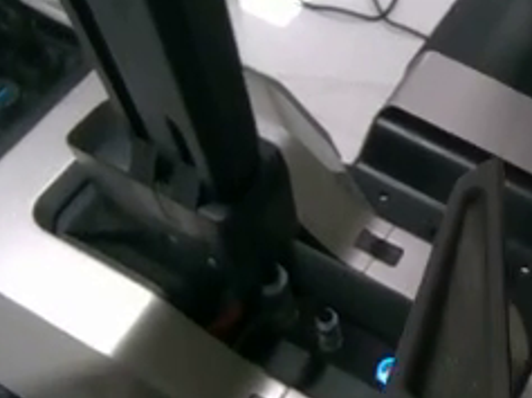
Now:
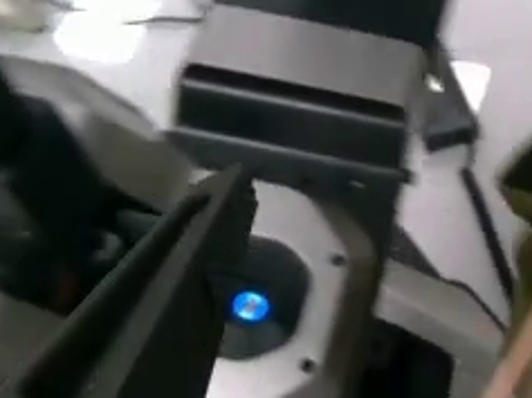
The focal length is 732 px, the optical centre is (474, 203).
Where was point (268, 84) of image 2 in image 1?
[462, 145]
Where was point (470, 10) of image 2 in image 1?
out of view
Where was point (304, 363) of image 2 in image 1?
out of view
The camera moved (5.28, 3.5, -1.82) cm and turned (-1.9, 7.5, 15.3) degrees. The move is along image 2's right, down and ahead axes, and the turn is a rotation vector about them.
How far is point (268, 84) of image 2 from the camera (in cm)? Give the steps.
Match in image 1: (462, 145)
Lens distortion: small
Corrected for the turn = (462, 145) rotated by (1.9, -7.5, -15.3) degrees = (348, 138)
Shift in x = 348 - 268 = 80 px
Pixels from centre = 348 - 474 = -126 px
Depth = (focal length * move right - pixels from centre * move ahead) / shift = (732 * 5.28 - (-126) * (-1.82)) / 80 = (3864.96 - 229.32) / 80 = 3635.64 / 80 = 45.4 cm
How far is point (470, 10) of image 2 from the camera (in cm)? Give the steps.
Match in image 1: out of view, so can't triangulate
Depth ~ 144.9 cm
